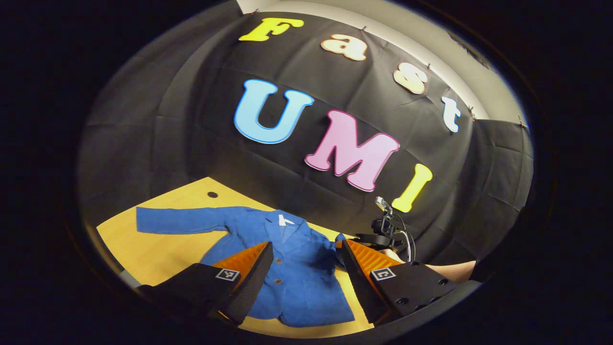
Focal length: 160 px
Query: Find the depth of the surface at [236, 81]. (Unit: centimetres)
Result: It's 49.1 cm away.
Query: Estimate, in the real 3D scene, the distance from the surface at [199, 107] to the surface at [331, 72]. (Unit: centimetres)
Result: 61.6 cm or so.
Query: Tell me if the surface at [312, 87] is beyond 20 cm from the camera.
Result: yes
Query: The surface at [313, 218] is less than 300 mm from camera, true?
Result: no
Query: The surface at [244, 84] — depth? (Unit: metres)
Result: Depth: 0.501 m.
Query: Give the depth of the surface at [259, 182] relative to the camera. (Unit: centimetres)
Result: Estimated at 67.7 cm.
